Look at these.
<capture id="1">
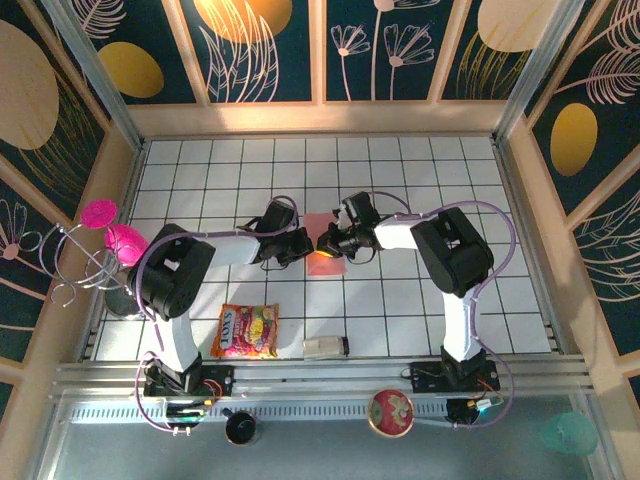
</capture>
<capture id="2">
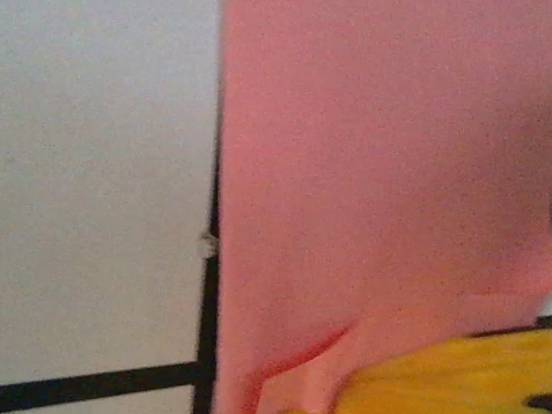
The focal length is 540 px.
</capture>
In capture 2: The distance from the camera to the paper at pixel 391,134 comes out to 103 mm.
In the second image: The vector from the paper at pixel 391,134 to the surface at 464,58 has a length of 26 mm.
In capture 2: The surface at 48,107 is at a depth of 69 mm.
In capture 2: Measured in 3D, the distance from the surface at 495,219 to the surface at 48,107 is 101 mm.
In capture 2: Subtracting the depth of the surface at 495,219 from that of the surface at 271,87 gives -39 mm.
